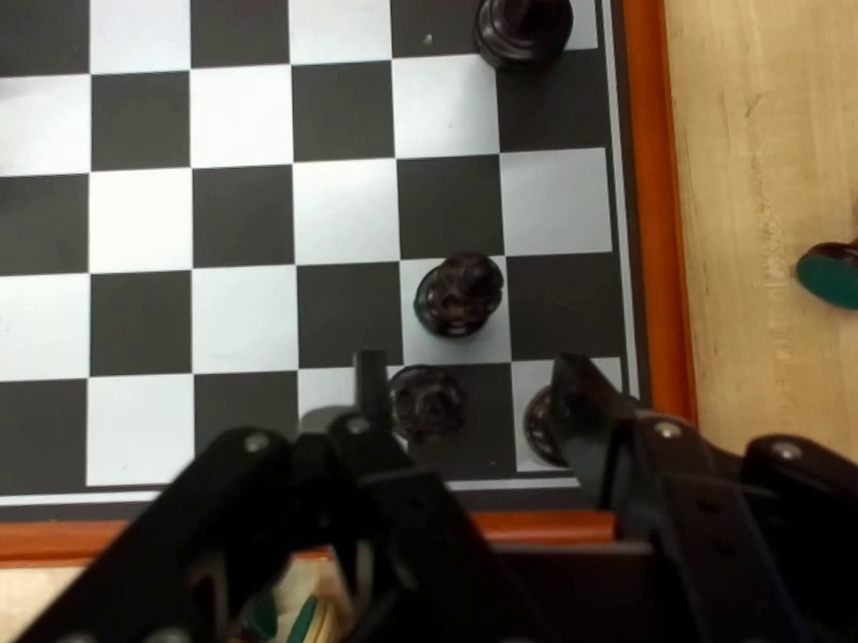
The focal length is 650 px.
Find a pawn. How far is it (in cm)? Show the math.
Location: (523, 28)
Endpoints: (474, 34), (570, 34)
Size in pixels = 570 − 474 = 96 px
Physical size ≈ 3.6 cm
Distance from the camera = focal length × physical size ÷ size in pixels = 650 × 3.6 ÷ 96 = 24.4 cm
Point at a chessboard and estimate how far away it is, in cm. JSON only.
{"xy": [162, 208], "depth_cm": 25.4}
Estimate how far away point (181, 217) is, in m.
0.254
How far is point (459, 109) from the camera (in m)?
0.254
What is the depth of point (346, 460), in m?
0.112
